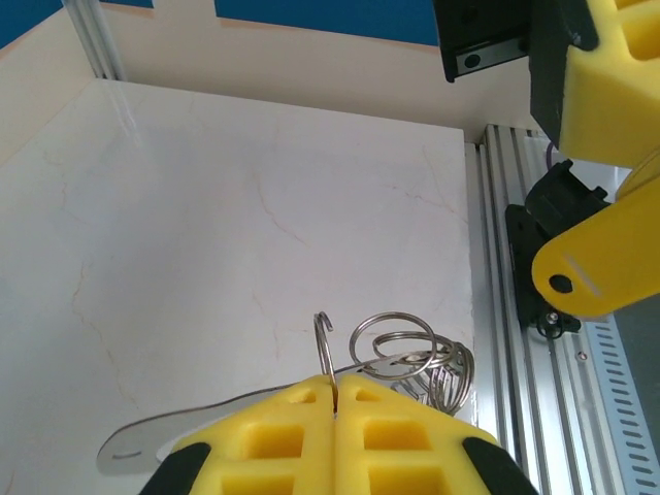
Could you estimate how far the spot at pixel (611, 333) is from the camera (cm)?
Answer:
It's about 48.1 cm away.
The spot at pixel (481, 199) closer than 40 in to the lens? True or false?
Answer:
True
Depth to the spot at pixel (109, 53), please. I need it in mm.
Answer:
757 mm, roughly.
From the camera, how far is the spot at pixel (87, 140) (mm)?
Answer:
657 mm or so.
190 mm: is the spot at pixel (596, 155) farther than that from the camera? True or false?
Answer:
False
